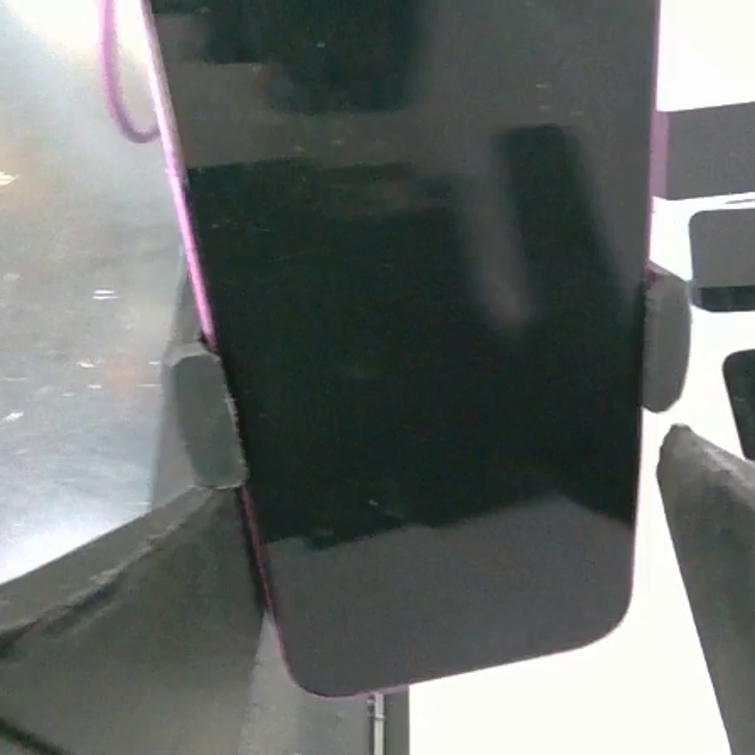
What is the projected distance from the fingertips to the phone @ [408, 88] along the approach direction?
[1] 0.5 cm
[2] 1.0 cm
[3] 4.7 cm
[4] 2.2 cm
[4]
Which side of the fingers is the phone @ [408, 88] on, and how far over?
0.9 cm to the left
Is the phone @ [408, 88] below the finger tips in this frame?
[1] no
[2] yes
[1]
